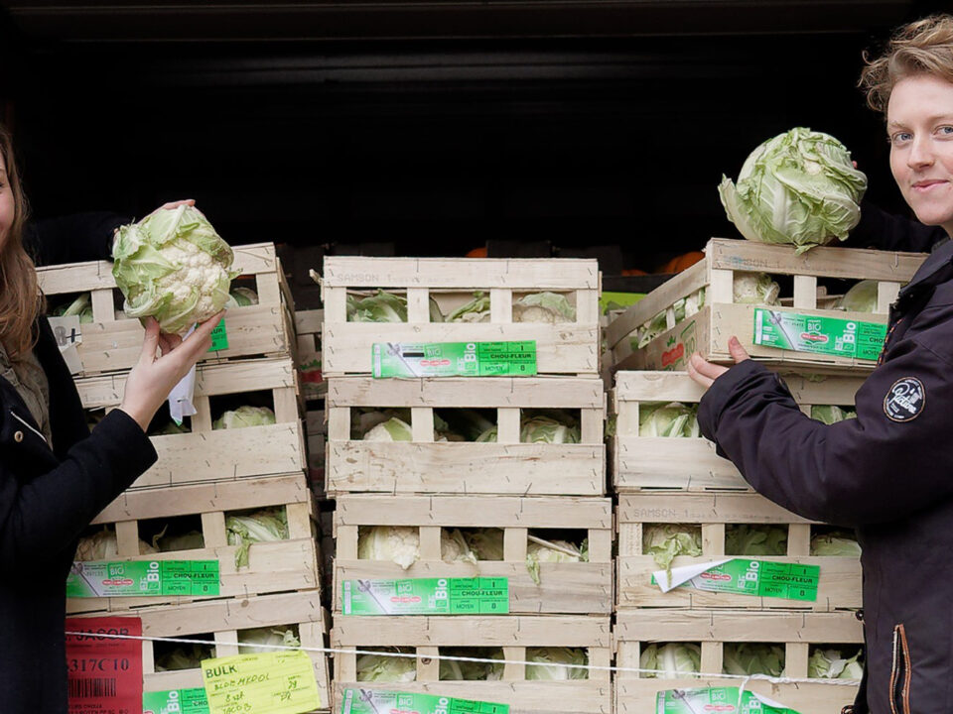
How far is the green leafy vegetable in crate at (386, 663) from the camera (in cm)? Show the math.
Edges: (356, 665), (416, 665)
Real span: about 17.5 cm
Apparent span = 416 - 356 = 60 px
Focal length: about 970 px
Depth = focal length * real span / apparent span = 970 * 17.5 / 60 = 282.9 cm
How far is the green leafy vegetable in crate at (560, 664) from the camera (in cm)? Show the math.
Edges: (526, 664), (587, 664)
Real span: about 18.0 cm
Apparent span = 587 - 526 = 61 px
Depth = focal length * real span / apparent span = 970 * 18.0 / 61 = 286.2 cm
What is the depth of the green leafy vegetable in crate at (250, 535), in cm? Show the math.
Edges: (227, 540), (288, 531)
Real span: about 18.0 cm
Apparent span = sqrt((288 - 227)^2 + (540 - 531)^2) = 62 px
Depth = focal length * real span / apparent span = 970 * 18.0 / 62 = 281.6 cm
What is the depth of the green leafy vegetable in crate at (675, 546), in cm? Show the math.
Edges: (642, 547), (702, 547)
Real span: about 17.4 cm
Apparent span = 702 - 642 = 60 px
Depth = focal length * real span / apparent span = 970 * 17.4 / 60 = 281.3 cm
